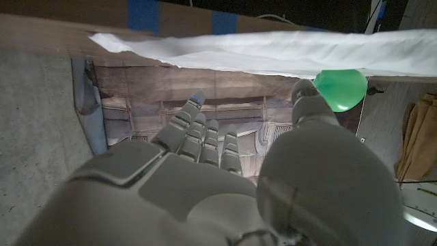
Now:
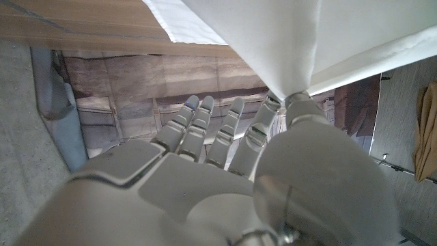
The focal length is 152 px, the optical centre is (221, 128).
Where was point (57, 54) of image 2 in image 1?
[89, 63]
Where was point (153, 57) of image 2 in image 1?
[162, 68]
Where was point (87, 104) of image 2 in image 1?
[109, 103]
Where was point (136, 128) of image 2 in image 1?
[146, 124]
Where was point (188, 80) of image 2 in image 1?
[190, 89]
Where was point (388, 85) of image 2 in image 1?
[381, 98]
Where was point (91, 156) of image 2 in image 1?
[110, 144]
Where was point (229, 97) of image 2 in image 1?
[224, 104]
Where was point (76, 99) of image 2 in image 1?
[102, 99]
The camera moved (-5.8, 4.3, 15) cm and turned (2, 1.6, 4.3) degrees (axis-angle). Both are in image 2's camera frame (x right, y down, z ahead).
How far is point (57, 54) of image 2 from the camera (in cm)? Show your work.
In image 1: (89, 63)
Lens distortion: small, but non-square pixels can throw off triangulation
Depth by eye ≈ 56.2 cm
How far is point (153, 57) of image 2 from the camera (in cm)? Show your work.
In image 1: (162, 68)
Lens distortion: small, but non-square pixels can throw off triangulation
Depth by eye ≈ 64.9 cm
